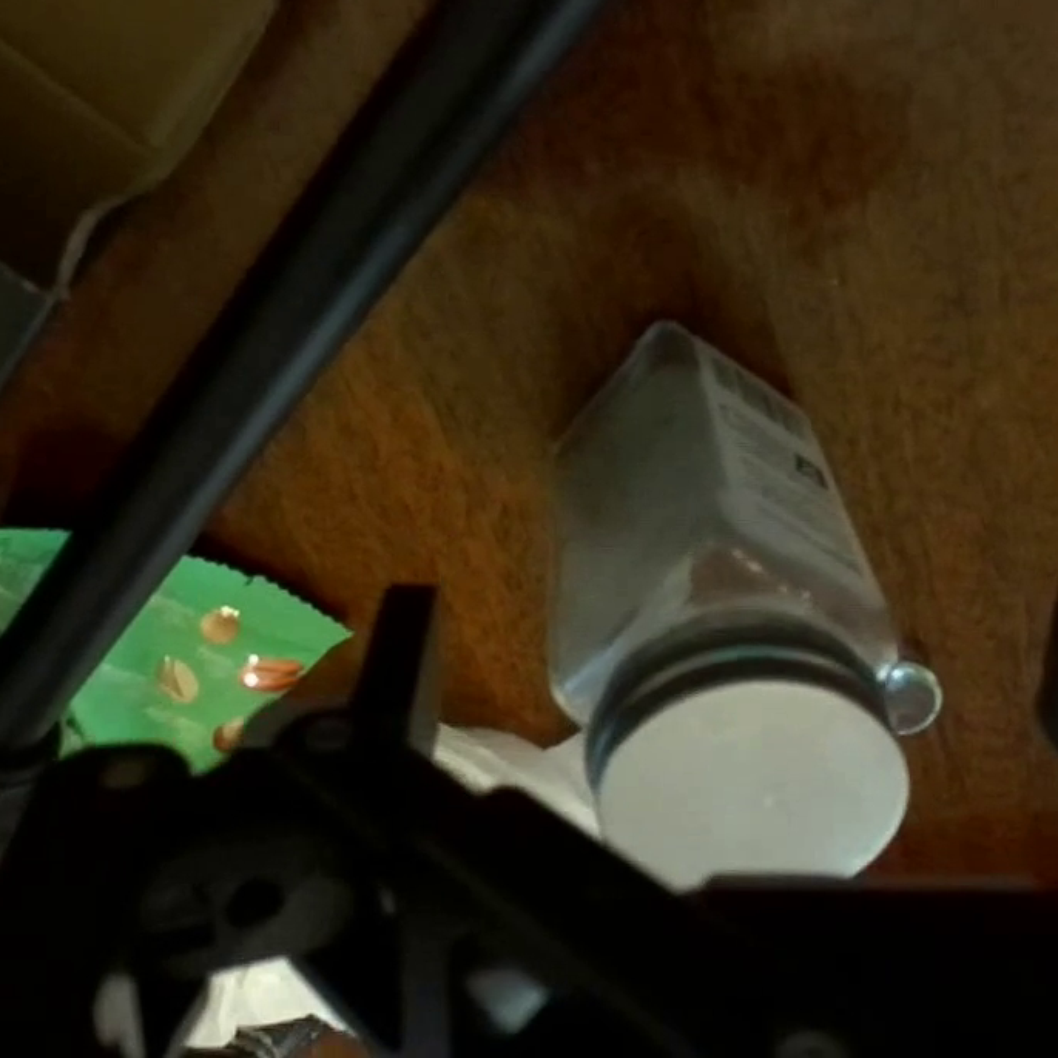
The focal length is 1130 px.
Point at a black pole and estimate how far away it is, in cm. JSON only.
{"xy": [299, 332], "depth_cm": 17.5}
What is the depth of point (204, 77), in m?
0.203
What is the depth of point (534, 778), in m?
0.279
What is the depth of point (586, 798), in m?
0.284
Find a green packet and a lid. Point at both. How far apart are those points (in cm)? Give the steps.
Green packet: at (192, 640), depth ≈ 26.0 cm
Lid: at (754, 781), depth ≈ 15.7 cm
Difference in the image plane ≈ 10.8 cm
Depth difference = 26.0 - 15.7 = 10.3 cm
Total distance = sqrt(difference in the image plane^2 + depth difference^2) = sqrt(10.8^2 + 10.3^2) = 14.9 cm
